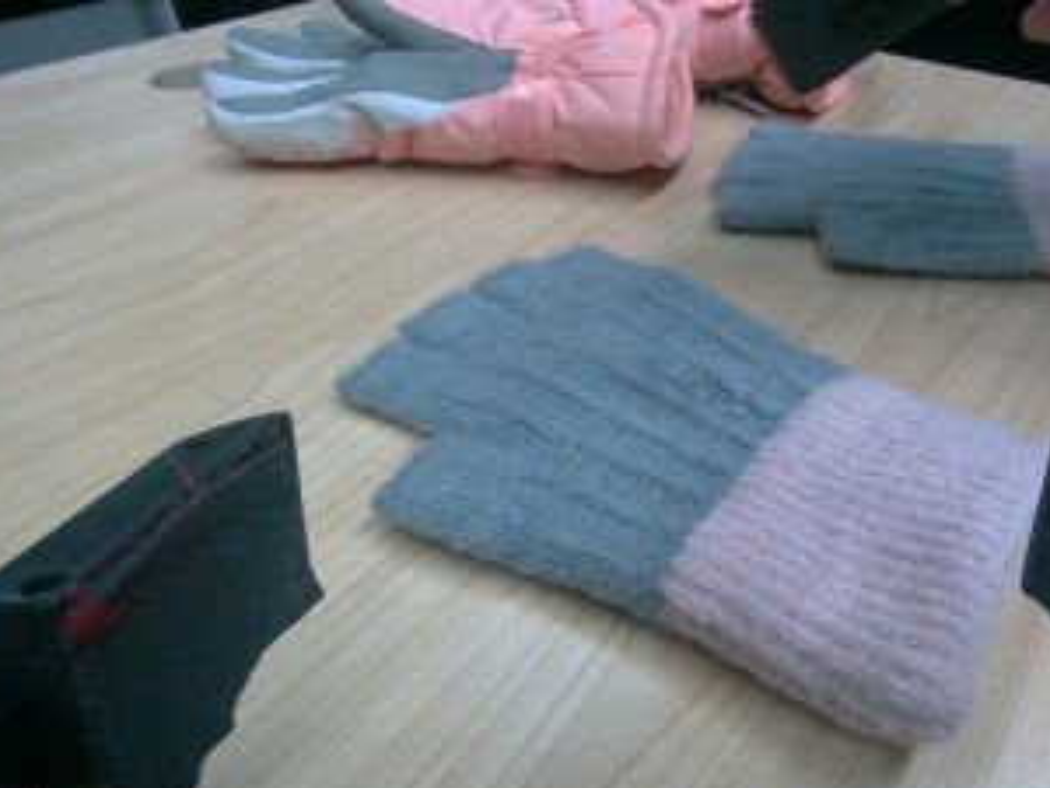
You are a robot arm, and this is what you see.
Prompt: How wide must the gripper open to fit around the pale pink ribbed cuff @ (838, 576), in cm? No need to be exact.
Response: 5

